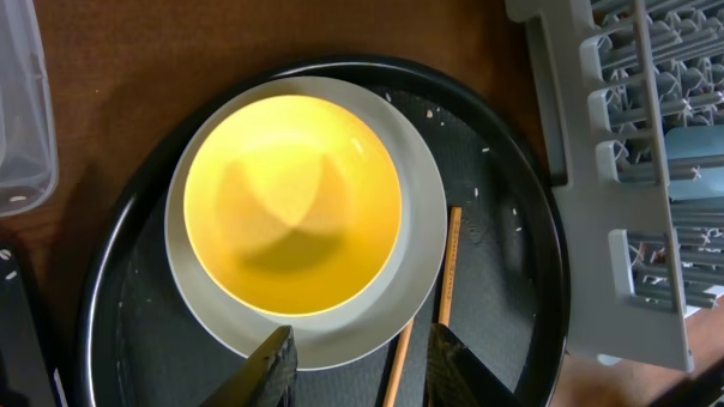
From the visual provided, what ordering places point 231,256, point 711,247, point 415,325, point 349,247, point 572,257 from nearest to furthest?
point 231,256
point 349,247
point 415,325
point 572,257
point 711,247

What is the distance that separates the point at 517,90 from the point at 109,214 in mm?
329

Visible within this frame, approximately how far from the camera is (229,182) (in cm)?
23.8

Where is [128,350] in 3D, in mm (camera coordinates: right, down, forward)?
(-133, 84, 219)

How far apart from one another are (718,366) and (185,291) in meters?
0.631

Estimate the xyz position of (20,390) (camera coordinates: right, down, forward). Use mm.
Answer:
(-177, 98, 201)

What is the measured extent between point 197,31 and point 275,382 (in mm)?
237

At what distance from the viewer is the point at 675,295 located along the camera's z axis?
0.275m

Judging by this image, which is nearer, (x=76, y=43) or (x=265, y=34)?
(x=76, y=43)

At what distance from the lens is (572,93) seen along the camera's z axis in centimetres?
31.0

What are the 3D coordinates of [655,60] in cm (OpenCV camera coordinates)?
(31.5, -15.4, 41.3)

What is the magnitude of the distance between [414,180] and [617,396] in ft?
1.128

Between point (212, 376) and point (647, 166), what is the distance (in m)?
0.332

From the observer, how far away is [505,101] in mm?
343

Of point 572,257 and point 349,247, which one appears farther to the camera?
point 572,257

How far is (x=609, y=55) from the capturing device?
288 mm

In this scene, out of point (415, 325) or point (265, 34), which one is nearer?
point (265, 34)

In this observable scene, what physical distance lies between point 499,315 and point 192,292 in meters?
0.247

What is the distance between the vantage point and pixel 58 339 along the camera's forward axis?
20.9cm

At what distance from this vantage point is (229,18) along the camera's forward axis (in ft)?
0.822

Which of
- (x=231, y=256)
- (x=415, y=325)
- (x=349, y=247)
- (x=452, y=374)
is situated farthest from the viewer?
(x=415, y=325)

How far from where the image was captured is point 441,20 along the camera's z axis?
1.045 feet

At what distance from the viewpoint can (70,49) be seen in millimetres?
215
